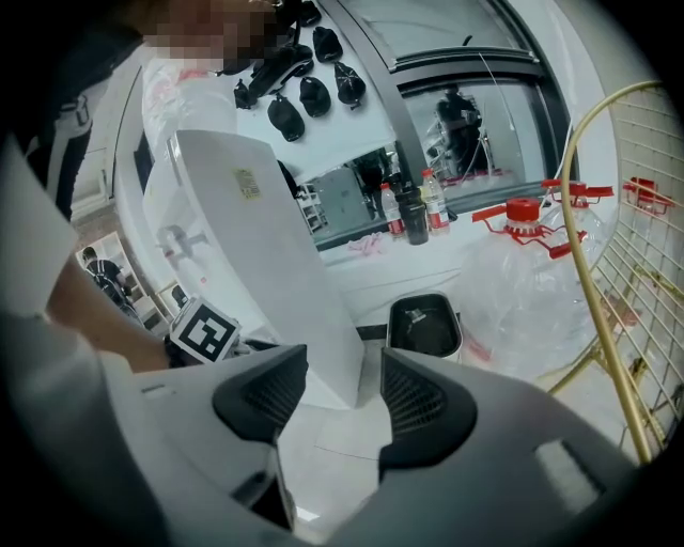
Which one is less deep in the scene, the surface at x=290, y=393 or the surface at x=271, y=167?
surface at x=290, y=393
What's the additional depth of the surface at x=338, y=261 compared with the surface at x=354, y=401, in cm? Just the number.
20.7
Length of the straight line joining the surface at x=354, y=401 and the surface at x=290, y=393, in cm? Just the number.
53.2
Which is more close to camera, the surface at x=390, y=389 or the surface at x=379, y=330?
surface at x=390, y=389
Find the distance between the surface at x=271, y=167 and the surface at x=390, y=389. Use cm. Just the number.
49.1
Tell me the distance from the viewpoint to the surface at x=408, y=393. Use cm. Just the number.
7.6
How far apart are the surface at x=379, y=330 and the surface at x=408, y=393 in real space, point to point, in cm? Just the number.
62.7
